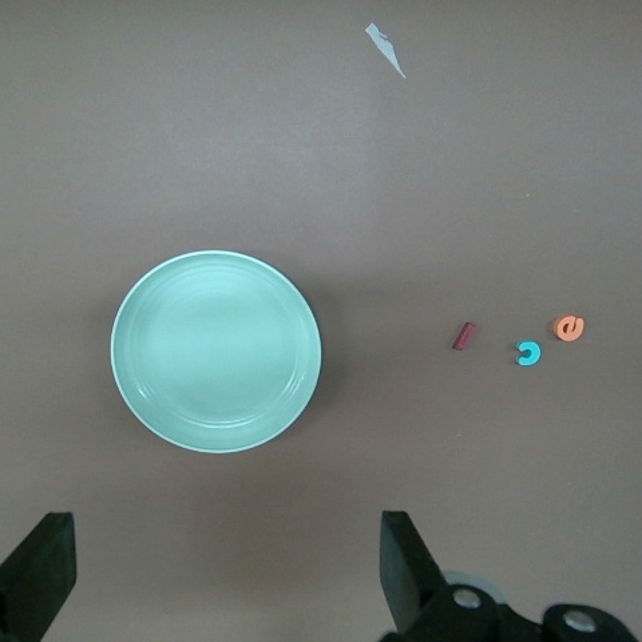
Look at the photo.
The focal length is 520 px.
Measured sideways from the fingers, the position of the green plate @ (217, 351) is 1.3 inches to the left.
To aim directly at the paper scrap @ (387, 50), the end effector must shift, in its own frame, up.
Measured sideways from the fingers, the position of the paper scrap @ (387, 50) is 4.7 inches to the right.
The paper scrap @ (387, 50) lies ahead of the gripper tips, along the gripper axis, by 12.4 inches.
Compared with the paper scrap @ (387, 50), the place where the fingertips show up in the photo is lower.
